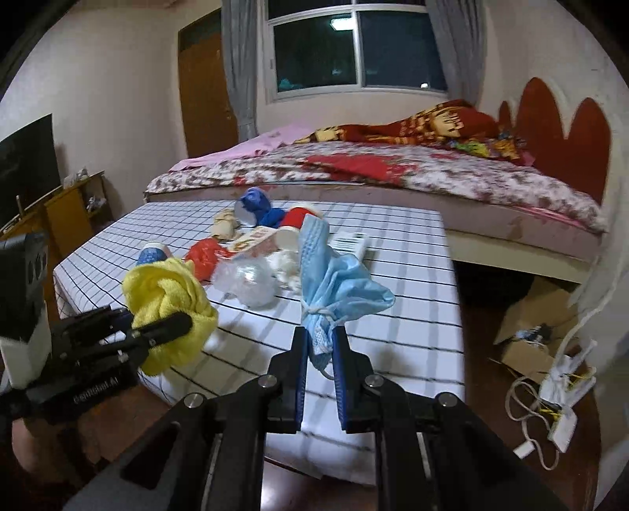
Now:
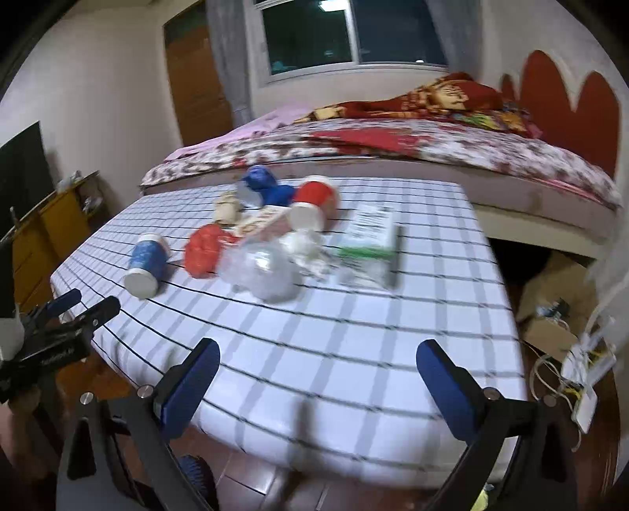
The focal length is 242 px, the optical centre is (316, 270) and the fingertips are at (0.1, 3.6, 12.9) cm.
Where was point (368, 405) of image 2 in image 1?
[321, 393]
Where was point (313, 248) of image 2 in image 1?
[291, 266]
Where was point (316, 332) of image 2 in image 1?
[285, 334]
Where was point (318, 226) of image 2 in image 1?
[298, 248]
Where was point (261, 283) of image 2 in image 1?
[248, 292]
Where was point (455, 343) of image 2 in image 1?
[402, 352]
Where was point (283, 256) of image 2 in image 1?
[267, 272]
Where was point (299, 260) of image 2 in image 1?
[280, 276]
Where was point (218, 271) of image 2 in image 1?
[212, 280]
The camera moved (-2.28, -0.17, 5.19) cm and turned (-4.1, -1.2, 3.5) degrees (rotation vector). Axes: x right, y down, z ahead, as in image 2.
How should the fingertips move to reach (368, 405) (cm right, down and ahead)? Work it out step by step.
Match in image 1: (321, 393)
Lens distortion: too large to triangulate
Estimated depth: about 14.9 cm
Right of the camera: about 3.7 cm
Down from the camera: about 9.5 cm
From the fingertips = (right, down, depth) - fingertips = (3.7, 9.5, 14.9) - (0.1, 3.6, 12.9) = (3.6, 5.9, 2.0) cm
Between the fingers? no
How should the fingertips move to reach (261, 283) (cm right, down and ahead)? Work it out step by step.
Match in image 1: (248, 292)
Lens distortion: small
With the camera's turn undone = (248, 292) rotated by (4.1, 1.2, -3.5) degrees = (255, 278)
Parallax in x = 255 - 261 = -6 px, too small to triangulate
Estimated depth: about 24.0 cm
Right of the camera: about -5.6 cm
Down from the camera: about 1.2 cm
From the fingertips = (right, down, depth) - fingertips = (-5.6, 1.2, 24.0) - (0.1, 3.6, 12.9) = (-5.7, -2.4, 11.1) cm
Between the fingers? no
